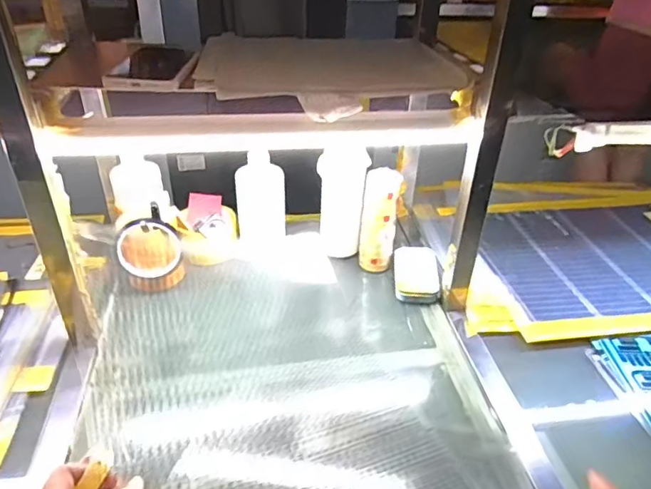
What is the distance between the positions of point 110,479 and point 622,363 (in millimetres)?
639

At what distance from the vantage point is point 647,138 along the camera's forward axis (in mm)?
1577

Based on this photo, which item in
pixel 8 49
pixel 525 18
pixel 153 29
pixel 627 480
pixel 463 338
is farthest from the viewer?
pixel 525 18

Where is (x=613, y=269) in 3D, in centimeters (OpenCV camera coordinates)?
(47.1, 4.0, 84.9)

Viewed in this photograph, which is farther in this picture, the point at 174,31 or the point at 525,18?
the point at 525,18

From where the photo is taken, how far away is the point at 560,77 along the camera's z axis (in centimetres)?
194.7

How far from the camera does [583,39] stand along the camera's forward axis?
1.737 meters

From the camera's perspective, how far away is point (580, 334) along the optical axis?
73.3cm

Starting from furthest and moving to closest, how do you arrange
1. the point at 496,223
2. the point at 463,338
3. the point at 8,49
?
the point at 496,223, the point at 463,338, the point at 8,49

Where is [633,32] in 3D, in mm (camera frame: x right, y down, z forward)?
(893, -614, 1507)

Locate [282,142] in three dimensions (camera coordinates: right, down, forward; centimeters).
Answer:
(-6.6, -15.7, 79.9)

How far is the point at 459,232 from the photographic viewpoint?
0.688 m

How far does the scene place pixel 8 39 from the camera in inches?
18.54

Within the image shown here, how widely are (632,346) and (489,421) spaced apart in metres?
0.269

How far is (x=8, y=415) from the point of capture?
0.582 metres

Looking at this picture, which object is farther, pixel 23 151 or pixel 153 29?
pixel 153 29

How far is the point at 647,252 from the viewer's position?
955 mm

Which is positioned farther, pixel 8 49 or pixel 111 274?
pixel 111 274

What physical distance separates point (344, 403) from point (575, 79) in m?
1.705

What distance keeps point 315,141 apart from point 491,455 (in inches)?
19.32

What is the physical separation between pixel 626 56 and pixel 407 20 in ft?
2.264

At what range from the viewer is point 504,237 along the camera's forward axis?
94.8 cm

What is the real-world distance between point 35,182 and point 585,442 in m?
0.665
